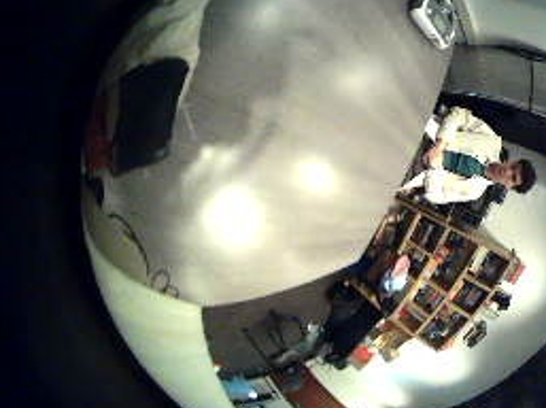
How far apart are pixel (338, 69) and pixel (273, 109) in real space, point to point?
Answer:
Approx. 4.7 in
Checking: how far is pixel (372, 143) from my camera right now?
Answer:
Approx. 10.2 in
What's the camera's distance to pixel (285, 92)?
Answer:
Approx. 7.6 in
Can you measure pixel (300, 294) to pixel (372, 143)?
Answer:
Approx. 75.0 in
